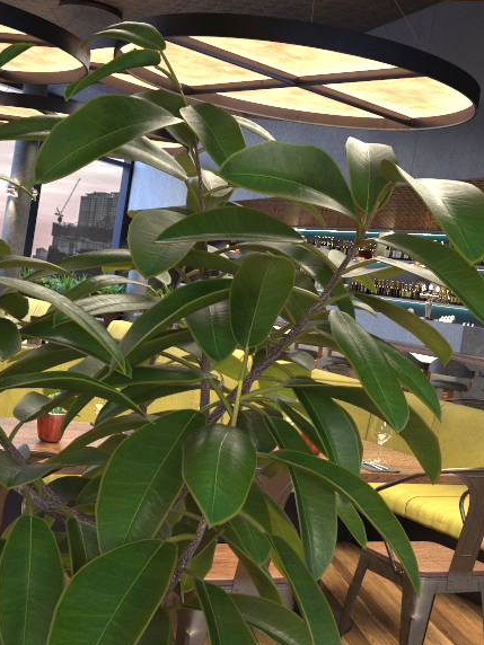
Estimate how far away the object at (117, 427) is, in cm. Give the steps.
Opposite edges: (89, 430), (139, 419)
Physical size: about 21.7 cm
Apparent size = sqrt((139 - 89)^2 + (430 - 419)^2) = 51 px
Focal length: about 1000 px
Distance = focal length * physical size / apparent size = 1000 * 21.7 / 51 = 425.5 cm
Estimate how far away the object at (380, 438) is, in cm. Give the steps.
Opposite edges: (383, 419), (372, 464)
Physical size: about 20.1 cm
Apparent size = sqrt((383 - 372)^2 + (464 - 419)^2) = 46 px
Distance = focal length * physical size / apparent size = 1000 * 20.1 / 46 = 437.0 cm
